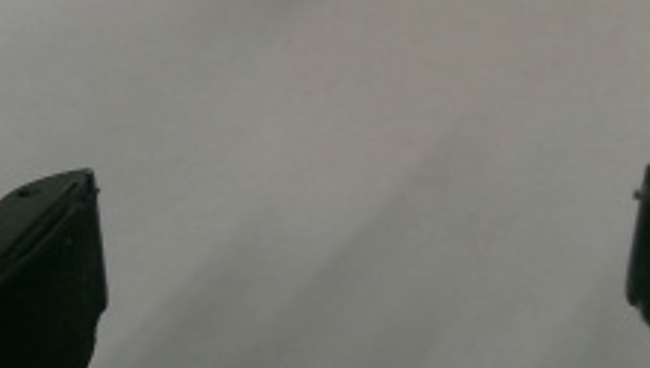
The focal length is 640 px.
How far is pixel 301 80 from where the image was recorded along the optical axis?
0.153 meters

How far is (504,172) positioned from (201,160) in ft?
0.225

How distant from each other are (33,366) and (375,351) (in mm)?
71

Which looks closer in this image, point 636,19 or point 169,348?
point 169,348

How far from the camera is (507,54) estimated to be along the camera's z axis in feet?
0.528

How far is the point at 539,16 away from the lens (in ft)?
0.548

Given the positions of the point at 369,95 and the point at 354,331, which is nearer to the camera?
the point at 354,331

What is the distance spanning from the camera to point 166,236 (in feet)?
0.439

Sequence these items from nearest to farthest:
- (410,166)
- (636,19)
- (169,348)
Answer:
(169,348) → (410,166) → (636,19)

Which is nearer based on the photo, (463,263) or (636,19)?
(463,263)

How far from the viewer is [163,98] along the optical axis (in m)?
0.148

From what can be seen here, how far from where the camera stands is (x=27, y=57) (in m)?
0.150

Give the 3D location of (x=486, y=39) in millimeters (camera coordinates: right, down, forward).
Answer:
(41, -37, 162)

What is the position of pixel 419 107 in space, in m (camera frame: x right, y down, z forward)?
(0.022, -0.018, 0.152)

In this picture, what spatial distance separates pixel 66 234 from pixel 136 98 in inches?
2.84

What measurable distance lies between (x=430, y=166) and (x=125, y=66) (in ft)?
0.251

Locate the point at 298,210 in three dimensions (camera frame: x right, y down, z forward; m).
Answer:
(-0.006, 0.006, 0.139)

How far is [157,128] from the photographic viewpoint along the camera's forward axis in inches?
5.69

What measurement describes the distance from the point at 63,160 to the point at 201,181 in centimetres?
3.1

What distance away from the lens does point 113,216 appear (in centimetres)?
13.5

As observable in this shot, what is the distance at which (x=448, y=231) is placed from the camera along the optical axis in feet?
0.458

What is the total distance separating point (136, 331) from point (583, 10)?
0.137 meters

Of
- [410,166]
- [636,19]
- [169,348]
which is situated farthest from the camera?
[636,19]
